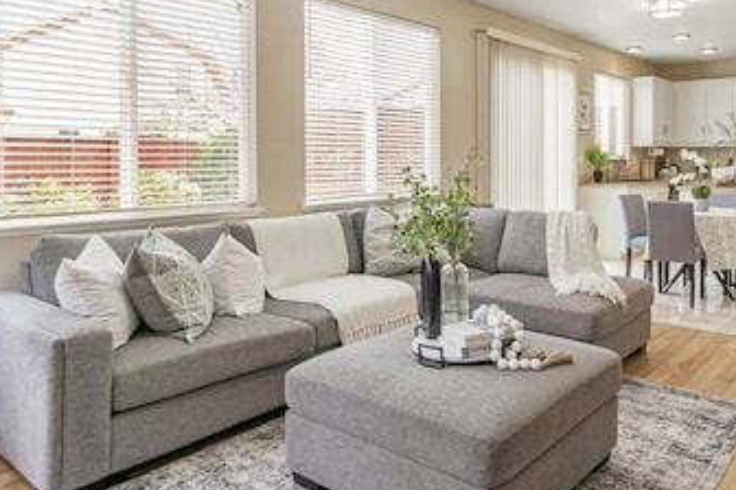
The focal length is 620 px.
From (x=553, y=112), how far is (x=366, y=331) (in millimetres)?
4433

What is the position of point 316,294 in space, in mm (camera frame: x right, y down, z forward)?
(-257, 253, 3583)

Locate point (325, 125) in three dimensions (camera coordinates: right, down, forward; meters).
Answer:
(-0.29, -0.89, 4.56)

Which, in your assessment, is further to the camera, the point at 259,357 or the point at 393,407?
the point at 259,357

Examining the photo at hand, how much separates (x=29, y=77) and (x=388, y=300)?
2.13 meters

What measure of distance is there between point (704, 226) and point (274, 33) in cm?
366

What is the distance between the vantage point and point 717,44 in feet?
23.7

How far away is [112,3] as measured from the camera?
3469mm

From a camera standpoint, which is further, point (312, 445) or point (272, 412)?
point (272, 412)

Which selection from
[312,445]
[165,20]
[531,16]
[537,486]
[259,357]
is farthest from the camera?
[531,16]

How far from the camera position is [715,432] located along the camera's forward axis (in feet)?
9.10

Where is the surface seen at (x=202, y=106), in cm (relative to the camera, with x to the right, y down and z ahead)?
(-98, -87, 389)

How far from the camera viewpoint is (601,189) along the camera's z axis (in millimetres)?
7291

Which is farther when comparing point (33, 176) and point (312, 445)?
point (33, 176)

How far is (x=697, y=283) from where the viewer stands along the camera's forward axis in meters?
5.69

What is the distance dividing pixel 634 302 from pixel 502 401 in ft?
6.36

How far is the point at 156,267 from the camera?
295 centimetres

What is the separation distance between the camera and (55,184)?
3.42 metres

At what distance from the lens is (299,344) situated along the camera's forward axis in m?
3.14

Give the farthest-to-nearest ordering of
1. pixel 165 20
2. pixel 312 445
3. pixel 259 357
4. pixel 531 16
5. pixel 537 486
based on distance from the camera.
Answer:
pixel 531 16, pixel 165 20, pixel 259 357, pixel 312 445, pixel 537 486

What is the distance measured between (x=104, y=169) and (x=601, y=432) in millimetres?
2825

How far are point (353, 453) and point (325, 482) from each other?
21 cm

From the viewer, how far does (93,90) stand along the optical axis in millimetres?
3465
